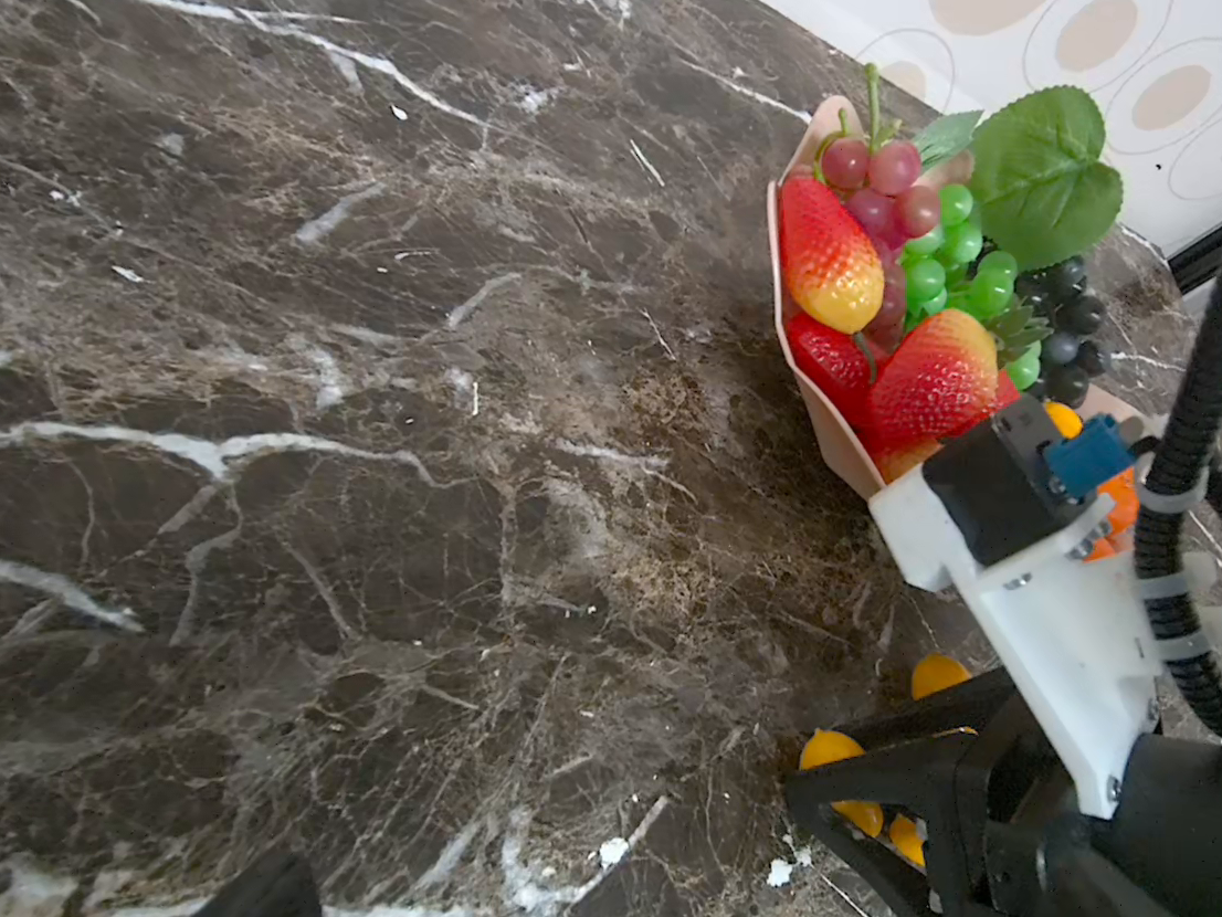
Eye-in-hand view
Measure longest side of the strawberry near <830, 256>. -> 5.6 centimeters
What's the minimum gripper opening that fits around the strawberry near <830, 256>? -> 3.4 centimeters
